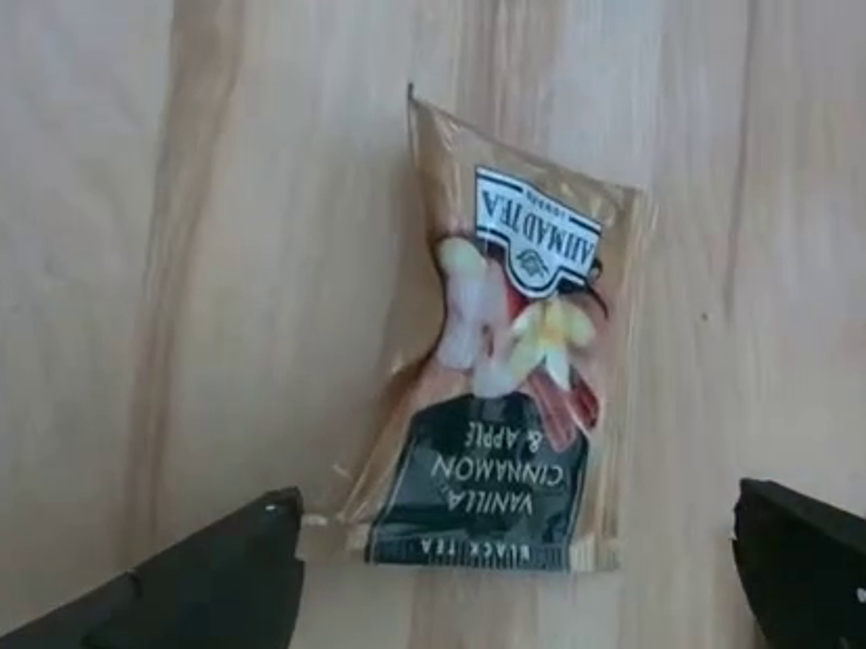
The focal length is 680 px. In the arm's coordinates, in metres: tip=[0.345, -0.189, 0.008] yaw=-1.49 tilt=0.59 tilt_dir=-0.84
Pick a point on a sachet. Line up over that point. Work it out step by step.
Sachet: pixel (498, 346)
Going straight down, the gripper lands at: (495, 496)
Gap right in the picture ≈ -0.001 m
Gap up in the picture ≈ 0.025 m
Picture right, in the arm's axes = (cos(yaw), sin(yaw)) = (cos(-1.49), sin(-1.49)) = (0.081, -0.997)
Picture up, in the arm's axes = (-sin(yaw), cos(yaw)) = (0.997, 0.081)
Move = gap right · picture right + gap up · picture up = -0.001 · (0.081, -0.997) + 0.025 · (0.997, 0.081) = (0.025, 0.003) m
New position = tip + move = (0.345, -0.189) + (0.025, 0.003) = (0.370, -0.186) m
Length of the move = √(0.025² + 0.003²) = 0.025 m
Lined up before moving (within 0.02 m)? 0.025 ≥ 0.02, so no
